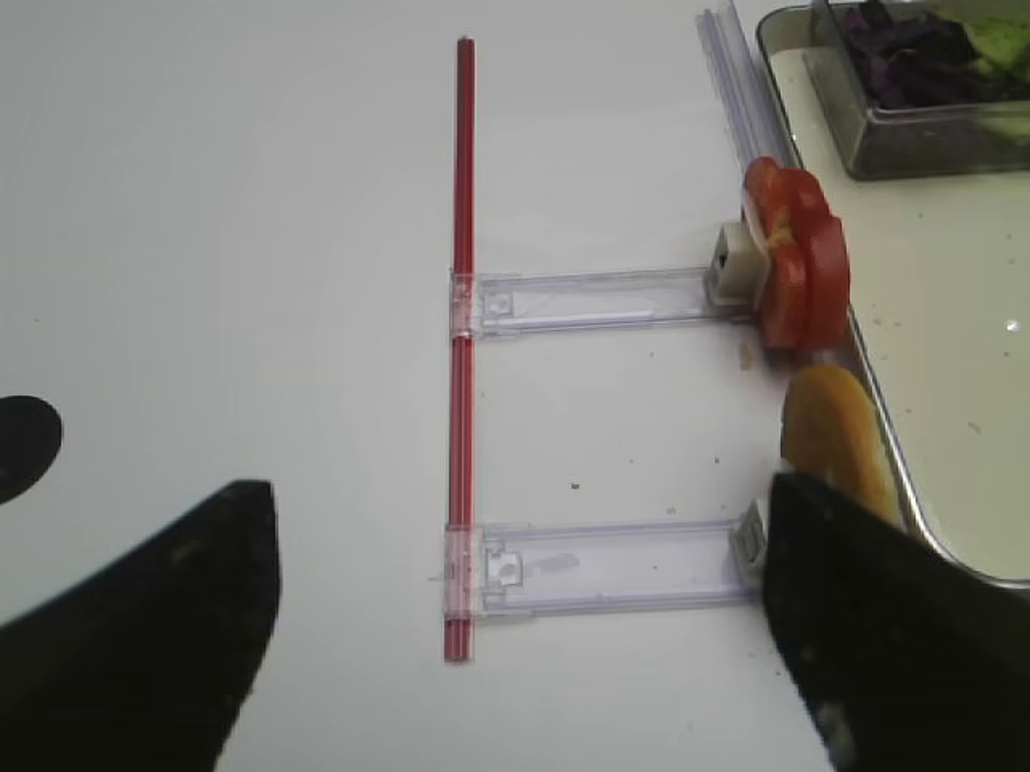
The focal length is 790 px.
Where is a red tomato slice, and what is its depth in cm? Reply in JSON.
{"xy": [784, 298], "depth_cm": 34.0}
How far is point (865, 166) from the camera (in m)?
0.433
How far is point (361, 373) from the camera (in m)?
0.393
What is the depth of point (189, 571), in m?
0.091
